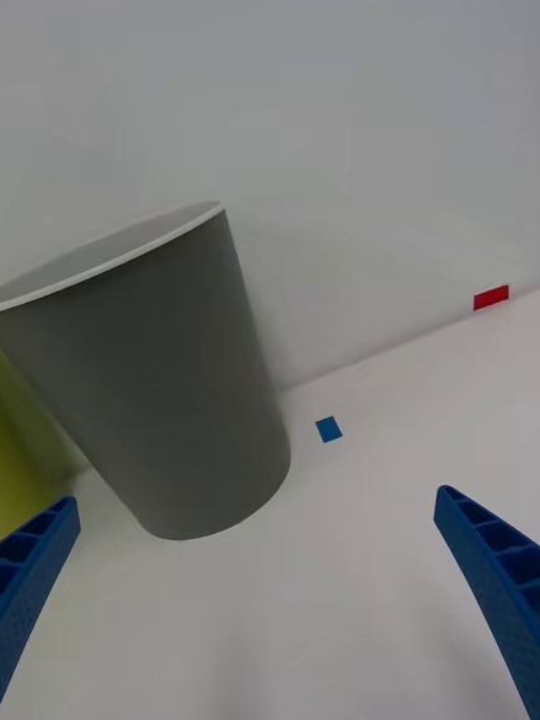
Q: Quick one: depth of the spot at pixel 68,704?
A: 29.7 cm
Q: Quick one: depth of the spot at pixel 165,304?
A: 29.9 cm
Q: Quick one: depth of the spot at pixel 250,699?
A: 26.5 cm
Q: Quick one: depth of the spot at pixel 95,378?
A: 30.6 cm
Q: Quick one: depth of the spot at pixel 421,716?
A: 23.3 cm
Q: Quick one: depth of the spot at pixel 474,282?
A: 56.3 cm
